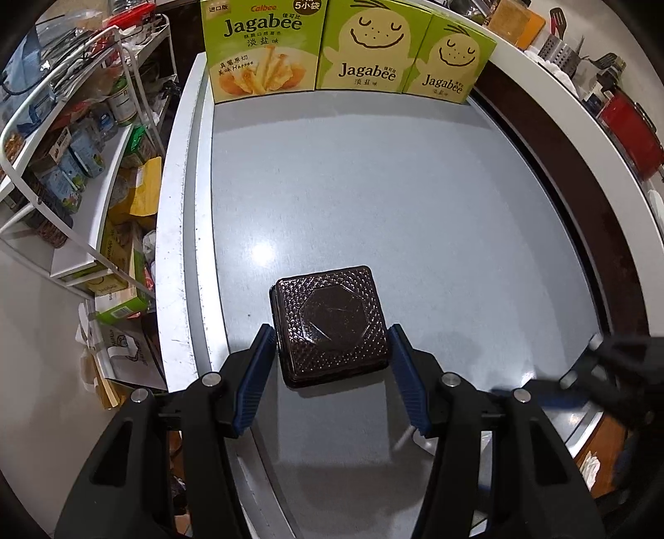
- depth of the grey bench at pixel column 415, row 216: 16.6 cm.
- the spot at pixel column 186, row 414 or the spot at pixel column 242, row 82 nearer camera: The spot at pixel column 186, row 414.
- range to the spot at pixel column 343, row 267: 14.5 cm.
- the spot at pixel column 130, row 370 distance to camera: 45.8 cm.
